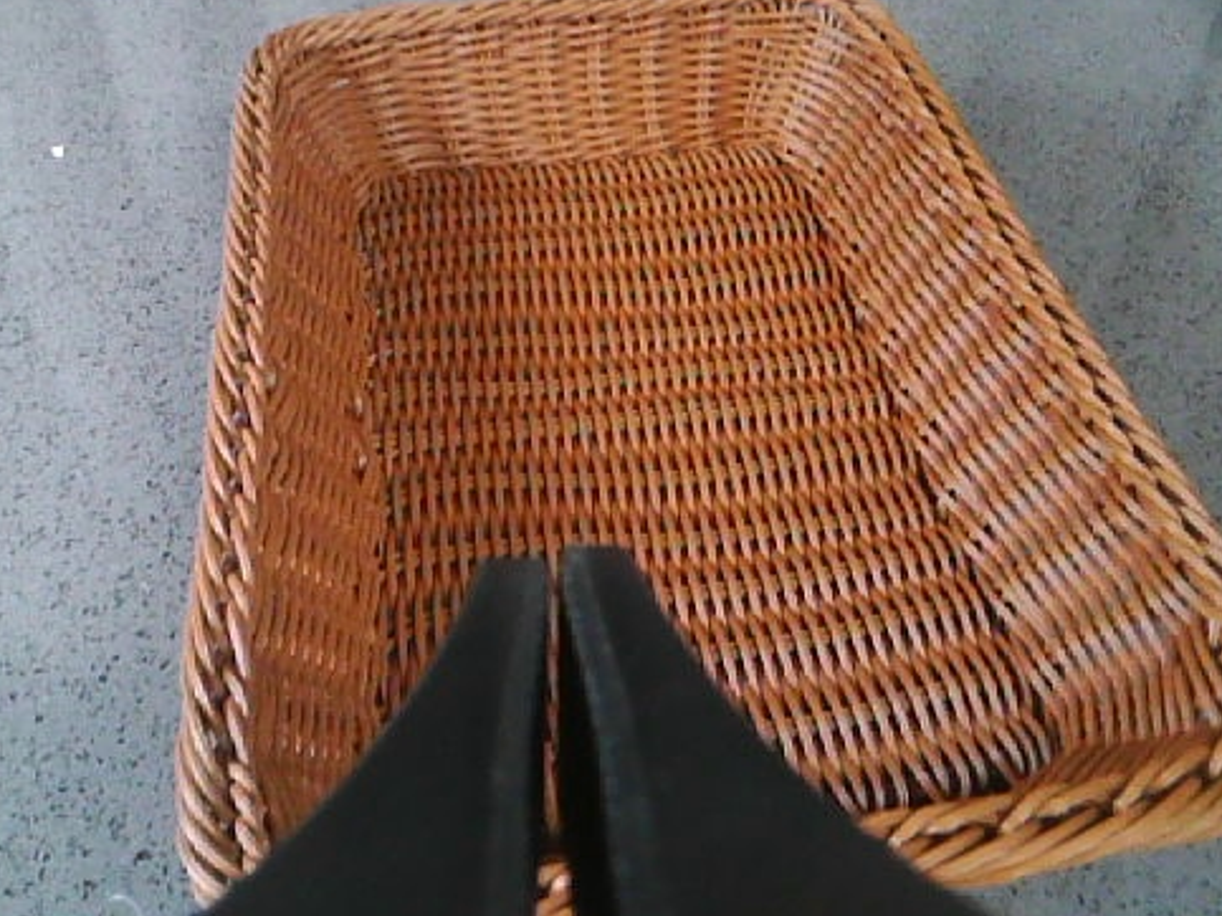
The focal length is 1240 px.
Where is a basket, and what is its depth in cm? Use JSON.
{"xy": [661, 272], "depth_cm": 43.8}
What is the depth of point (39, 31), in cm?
57.3
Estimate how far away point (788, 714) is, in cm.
32.1
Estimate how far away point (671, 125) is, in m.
0.487
